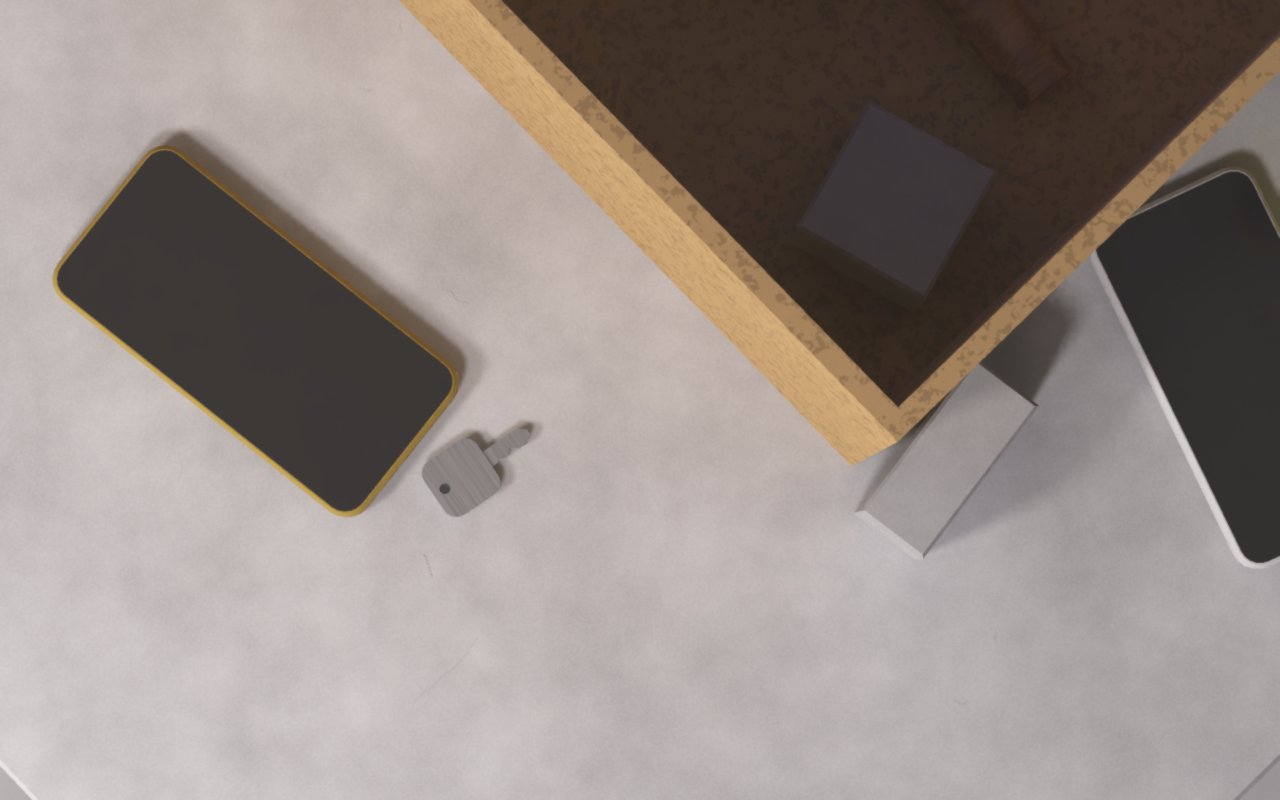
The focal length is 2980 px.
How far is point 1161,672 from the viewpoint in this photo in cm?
111.0

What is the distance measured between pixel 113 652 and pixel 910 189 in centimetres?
34.3

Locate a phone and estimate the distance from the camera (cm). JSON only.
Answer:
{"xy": [1210, 341], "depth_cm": 110.8}

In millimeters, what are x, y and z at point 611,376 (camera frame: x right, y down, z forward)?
(-11, -9, 1118)

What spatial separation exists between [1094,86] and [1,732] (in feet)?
1.560

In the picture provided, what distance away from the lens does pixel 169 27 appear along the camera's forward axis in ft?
3.696

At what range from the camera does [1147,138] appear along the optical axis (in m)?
1.118

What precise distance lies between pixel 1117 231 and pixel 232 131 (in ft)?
1.097

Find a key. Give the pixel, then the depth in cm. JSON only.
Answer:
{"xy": [469, 472], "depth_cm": 111.2}

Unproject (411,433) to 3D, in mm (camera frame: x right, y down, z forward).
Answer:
(-85, 12, 1109)

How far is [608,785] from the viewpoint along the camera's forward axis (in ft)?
3.639

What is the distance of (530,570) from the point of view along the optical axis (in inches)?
43.86

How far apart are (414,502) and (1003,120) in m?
0.263

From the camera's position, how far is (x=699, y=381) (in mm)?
1117

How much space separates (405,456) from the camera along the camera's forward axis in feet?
3.641

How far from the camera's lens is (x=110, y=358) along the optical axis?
1.120 metres
